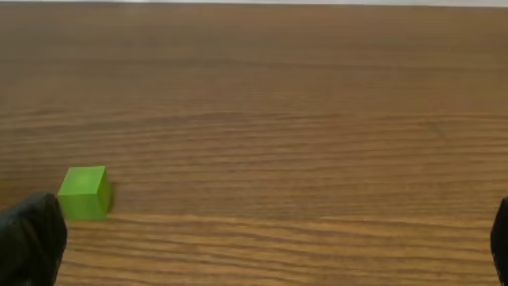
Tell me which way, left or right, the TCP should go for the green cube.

That's left.

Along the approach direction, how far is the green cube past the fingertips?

12.8cm forward.

